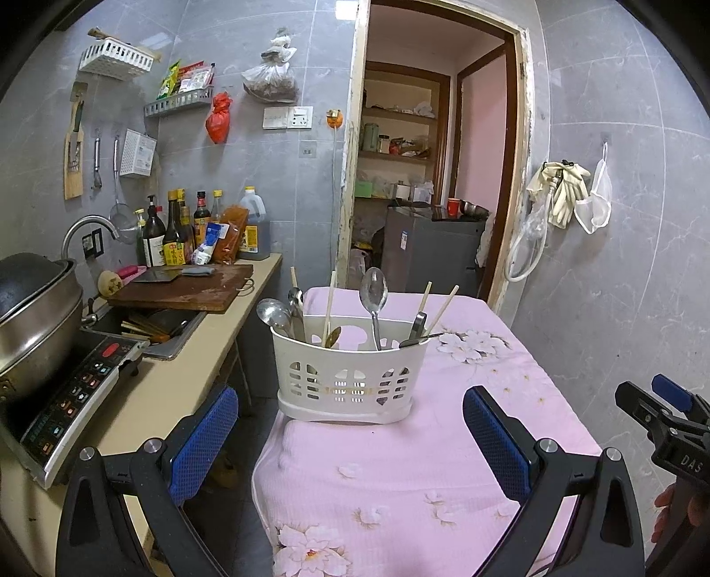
Pick the nearer of the spot at pixel (495, 353) and the spot at pixel (369, 164).
spot at pixel (495, 353)
Depth of the spot at pixel (495, 167) from the viewer (m)? Just the number.
1.28
Report the depth value at the spot at pixel (293, 225). (in m) Just the number.
0.93
So how far away from us is the spot at pixel (516, 199) in this picture (m)? Just the number.
0.92
At what distance from the camera does the spot at pixel (367, 87) appear (m)? Just the number.
1.70
Need depth of the spot at pixel (407, 266) from the camera. (in m) Just the number.
1.42
